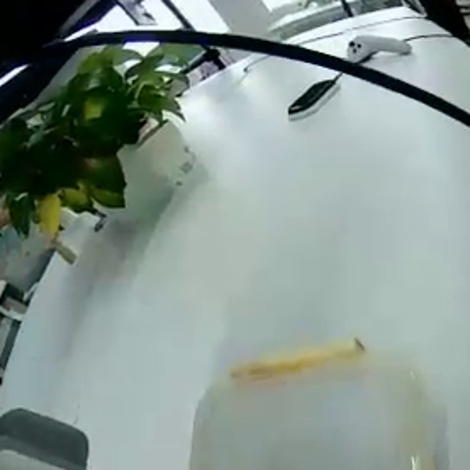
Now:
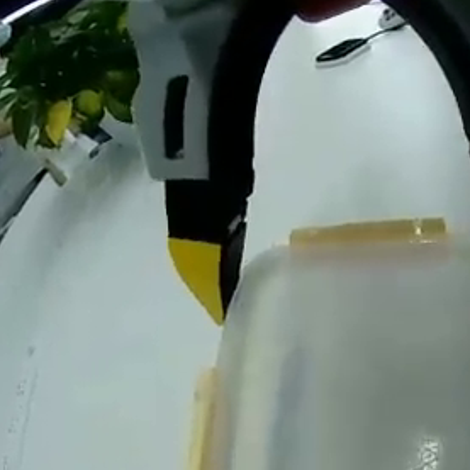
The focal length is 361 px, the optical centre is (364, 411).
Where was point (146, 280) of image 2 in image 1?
[153, 376]
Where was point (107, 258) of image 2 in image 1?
[118, 350]
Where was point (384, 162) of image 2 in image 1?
[351, 233]
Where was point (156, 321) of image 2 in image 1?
[165, 418]
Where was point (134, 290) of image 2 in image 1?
[144, 386]
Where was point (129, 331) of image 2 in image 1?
[144, 426]
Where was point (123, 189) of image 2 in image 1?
[125, 273]
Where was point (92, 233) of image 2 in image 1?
[103, 320]
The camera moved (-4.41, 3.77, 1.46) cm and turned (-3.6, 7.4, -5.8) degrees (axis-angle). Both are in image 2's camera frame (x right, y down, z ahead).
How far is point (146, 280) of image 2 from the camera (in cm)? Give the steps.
Same point in image 1: (153, 376)
Lens distortion: too large to triangulate
Estimated depth ≈ 24.4 cm
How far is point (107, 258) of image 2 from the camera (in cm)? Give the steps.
Same point in image 1: (118, 350)
Lens distortion: too large to triangulate
Estimated depth ≈ 27.1 cm
